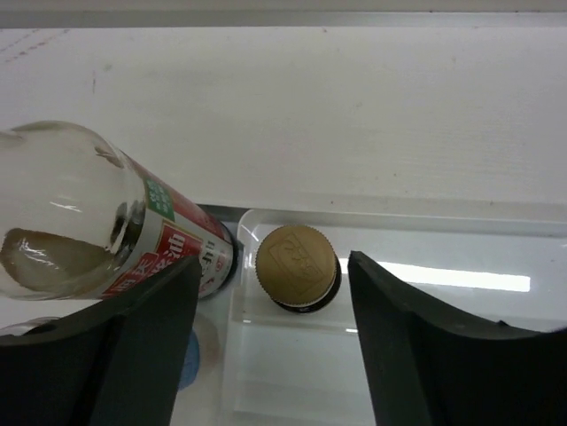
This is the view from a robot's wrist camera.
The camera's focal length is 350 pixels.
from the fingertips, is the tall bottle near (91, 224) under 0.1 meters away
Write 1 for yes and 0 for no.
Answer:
1
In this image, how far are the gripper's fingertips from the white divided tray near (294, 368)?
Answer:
0.139 meters
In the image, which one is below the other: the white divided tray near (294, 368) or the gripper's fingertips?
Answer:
the white divided tray near (294, 368)
